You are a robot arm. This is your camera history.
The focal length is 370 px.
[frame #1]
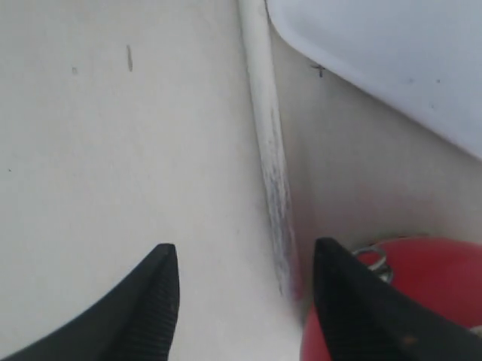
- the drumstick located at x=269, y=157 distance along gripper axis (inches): 3.9
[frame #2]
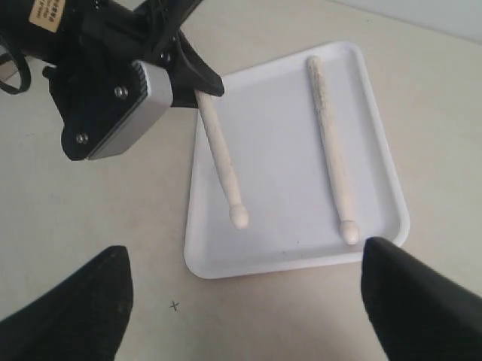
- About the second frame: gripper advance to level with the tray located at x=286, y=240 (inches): 7.3
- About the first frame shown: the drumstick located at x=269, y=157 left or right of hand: right
